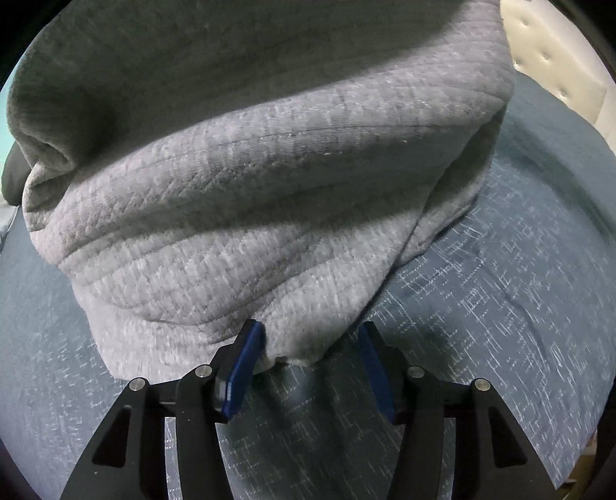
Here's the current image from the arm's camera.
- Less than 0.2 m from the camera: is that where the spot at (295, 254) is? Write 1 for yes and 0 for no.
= 1
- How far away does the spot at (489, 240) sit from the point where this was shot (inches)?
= 5.2
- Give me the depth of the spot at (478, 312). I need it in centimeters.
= 10.8
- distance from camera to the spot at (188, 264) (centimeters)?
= 9.1
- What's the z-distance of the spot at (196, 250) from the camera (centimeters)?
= 9.1
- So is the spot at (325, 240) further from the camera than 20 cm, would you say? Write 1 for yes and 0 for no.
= 0
